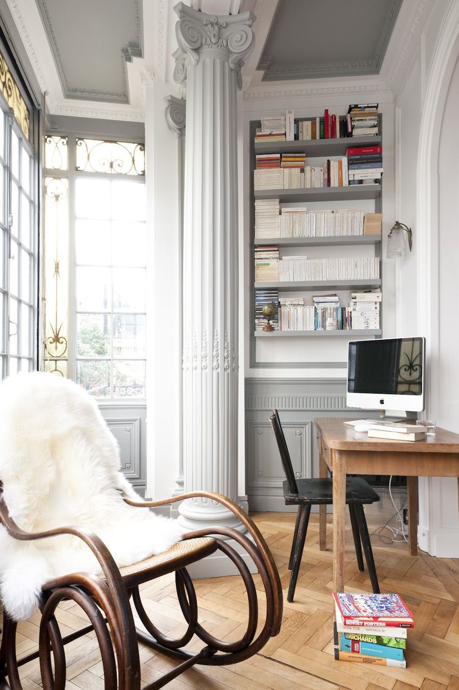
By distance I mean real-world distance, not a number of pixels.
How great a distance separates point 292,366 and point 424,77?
1.97 metres

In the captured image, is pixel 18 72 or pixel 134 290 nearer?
pixel 18 72

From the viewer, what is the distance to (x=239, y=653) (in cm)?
157

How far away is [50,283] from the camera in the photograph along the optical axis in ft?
12.1

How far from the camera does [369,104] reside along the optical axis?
3.43 meters

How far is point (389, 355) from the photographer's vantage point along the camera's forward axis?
106 inches

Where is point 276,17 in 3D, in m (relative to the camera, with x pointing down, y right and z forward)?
(-1.97, 0.28, 2.89)

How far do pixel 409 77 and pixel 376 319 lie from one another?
5.20 ft

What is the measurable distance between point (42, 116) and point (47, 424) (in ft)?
8.23

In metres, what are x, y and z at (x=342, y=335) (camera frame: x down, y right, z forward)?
(-0.07, 0.82, 3.48)

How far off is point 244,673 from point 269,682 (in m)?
0.10

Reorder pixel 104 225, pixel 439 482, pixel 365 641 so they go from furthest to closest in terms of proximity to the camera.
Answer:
1. pixel 104 225
2. pixel 439 482
3. pixel 365 641

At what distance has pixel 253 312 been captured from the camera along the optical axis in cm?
355

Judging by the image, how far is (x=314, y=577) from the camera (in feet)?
7.97

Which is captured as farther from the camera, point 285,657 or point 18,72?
point 18,72

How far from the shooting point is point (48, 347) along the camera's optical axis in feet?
12.0

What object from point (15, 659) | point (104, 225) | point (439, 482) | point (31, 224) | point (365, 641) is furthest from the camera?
point (104, 225)

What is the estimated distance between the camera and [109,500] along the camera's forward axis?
1.82 metres

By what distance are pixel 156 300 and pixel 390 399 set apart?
5.40 ft

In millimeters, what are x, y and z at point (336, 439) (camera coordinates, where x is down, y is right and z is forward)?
(407, 460, 2064)

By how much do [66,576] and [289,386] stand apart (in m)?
2.44

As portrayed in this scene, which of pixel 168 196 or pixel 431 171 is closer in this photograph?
pixel 431 171

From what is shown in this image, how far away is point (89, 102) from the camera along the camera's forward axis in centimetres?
371
